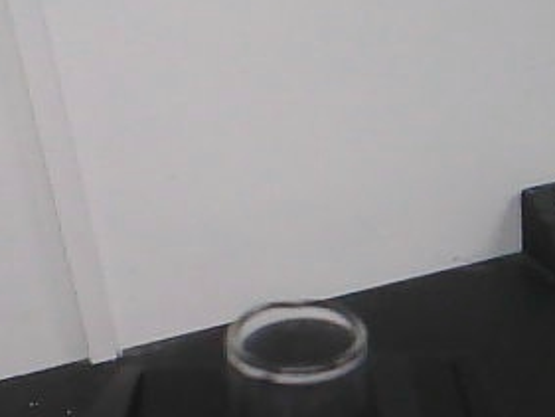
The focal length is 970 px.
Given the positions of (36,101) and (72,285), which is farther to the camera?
(72,285)

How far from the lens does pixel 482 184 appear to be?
96.3 cm

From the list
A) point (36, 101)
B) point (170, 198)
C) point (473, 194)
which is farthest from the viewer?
point (473, 194)

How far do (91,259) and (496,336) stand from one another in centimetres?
36.5

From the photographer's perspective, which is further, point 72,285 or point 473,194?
point 473,194

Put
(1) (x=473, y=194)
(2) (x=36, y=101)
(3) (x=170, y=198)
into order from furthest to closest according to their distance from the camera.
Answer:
1. (1) (x=473, y=194)
2. (3) (x=170, y=198)
3. (2) (x=36, y=101)

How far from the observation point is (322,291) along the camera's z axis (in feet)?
3.141

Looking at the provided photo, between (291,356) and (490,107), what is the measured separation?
0.859 meters

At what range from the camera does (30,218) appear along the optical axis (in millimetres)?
854

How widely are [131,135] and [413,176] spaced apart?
27.7 centimetres

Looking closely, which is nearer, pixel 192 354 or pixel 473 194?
pixel 192 354

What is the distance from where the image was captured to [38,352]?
899mm

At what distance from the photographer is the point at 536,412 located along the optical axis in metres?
0.744

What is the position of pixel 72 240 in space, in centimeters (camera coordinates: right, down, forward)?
(-18.2, 2.8, 86.7)

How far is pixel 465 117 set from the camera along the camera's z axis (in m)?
0.934

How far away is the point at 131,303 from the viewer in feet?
2.978

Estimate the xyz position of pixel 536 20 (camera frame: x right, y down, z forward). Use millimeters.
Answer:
(246, -179, 920)

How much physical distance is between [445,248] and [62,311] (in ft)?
1.241

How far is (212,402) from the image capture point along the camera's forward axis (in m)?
0.112

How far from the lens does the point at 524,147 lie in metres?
0.962

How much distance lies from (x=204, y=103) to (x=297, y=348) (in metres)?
0.760

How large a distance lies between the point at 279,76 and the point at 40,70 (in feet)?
0.682

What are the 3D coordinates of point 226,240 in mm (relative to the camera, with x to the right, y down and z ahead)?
(-48, 30, 911)
